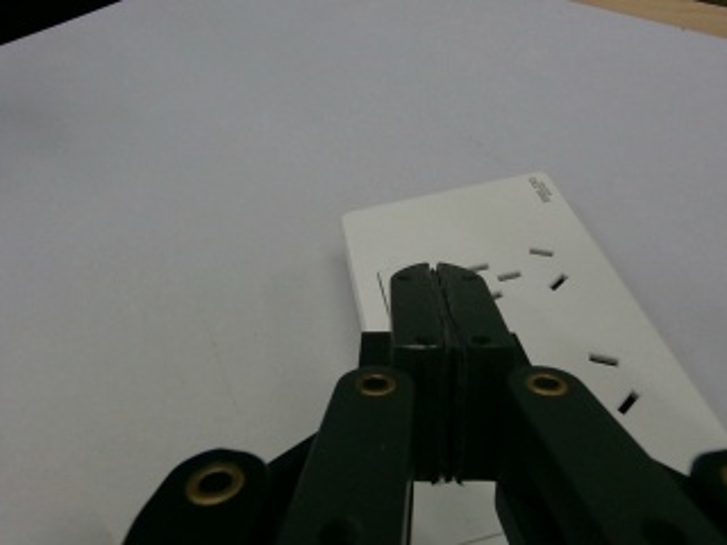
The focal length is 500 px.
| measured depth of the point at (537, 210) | 0.180 m |
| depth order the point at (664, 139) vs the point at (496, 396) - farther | The point at (664, 139) |
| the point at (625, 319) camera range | 0.146 m |
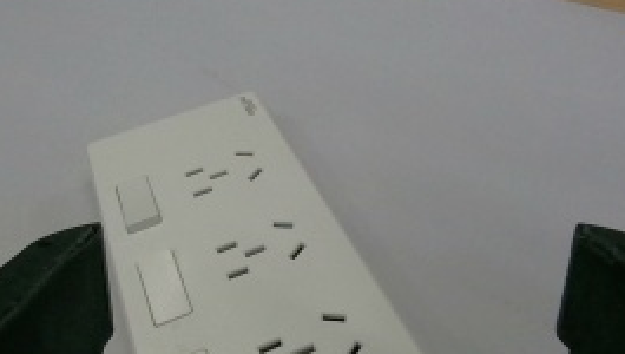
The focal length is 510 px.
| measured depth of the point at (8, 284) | 0.069 m |
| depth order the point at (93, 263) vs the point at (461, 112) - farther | The point at (461, 112) |
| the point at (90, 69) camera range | 0.318 m |
